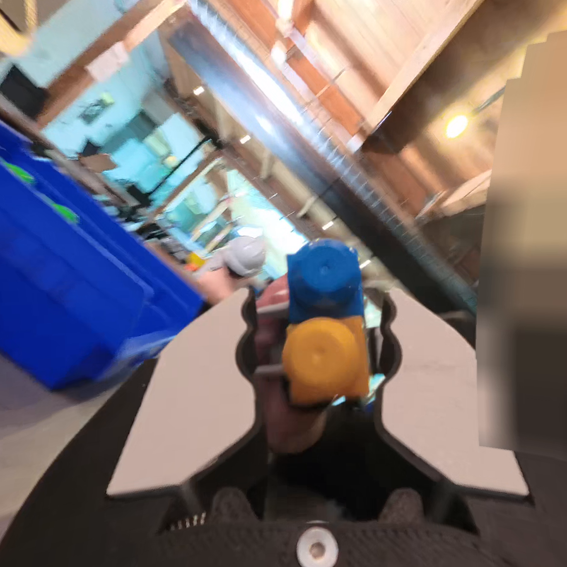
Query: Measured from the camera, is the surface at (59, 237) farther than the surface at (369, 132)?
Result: no
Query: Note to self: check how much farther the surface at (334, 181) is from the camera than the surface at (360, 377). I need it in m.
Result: 4.334
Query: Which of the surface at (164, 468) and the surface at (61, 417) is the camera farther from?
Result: surface at (61, 417)
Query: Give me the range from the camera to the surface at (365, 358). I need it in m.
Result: 0.129
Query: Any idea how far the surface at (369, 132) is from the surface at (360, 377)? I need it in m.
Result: 4.082
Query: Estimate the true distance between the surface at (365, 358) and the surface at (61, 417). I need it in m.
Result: 0.219
